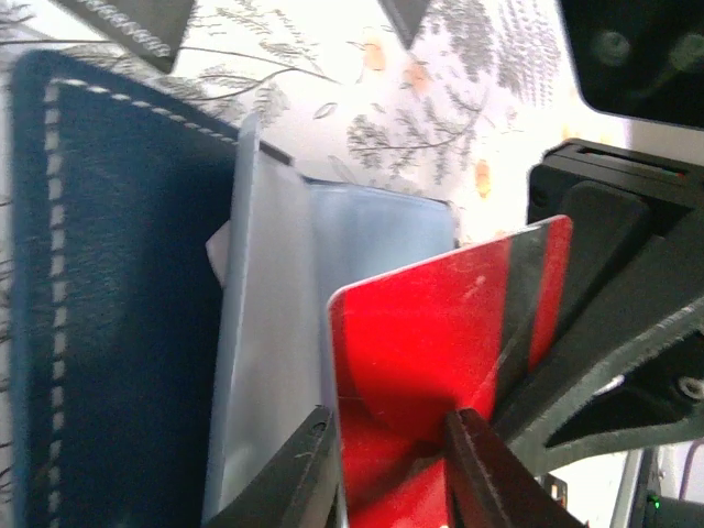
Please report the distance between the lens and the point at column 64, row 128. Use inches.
3.5 inches.
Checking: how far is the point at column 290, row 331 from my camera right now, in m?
0.127 meters.
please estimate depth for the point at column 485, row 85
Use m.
0.240 meters.
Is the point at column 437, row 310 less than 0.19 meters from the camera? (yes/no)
Yes.
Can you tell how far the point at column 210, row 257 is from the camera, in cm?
11.1 centimeters.
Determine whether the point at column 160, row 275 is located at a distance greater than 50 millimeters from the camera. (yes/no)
Yes.
